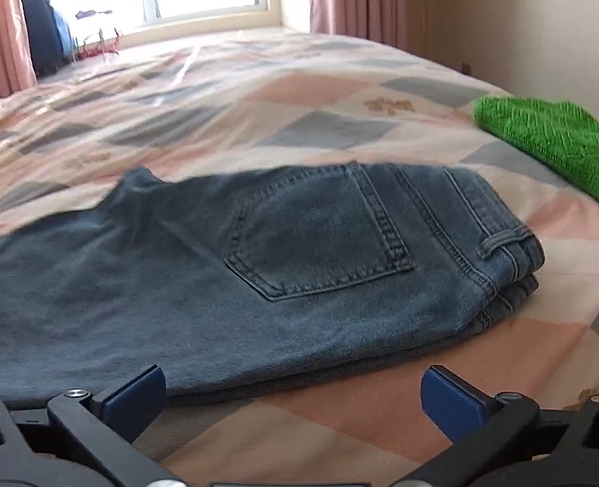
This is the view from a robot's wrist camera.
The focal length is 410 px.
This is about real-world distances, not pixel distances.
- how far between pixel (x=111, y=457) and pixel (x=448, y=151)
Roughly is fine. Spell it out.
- Twenty-one inches.
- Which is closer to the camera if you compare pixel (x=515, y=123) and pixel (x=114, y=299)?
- Pixel (x=114, y=299).
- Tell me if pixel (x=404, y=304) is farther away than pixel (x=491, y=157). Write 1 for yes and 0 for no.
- 0
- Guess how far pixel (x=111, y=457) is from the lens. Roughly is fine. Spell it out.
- Two inches.
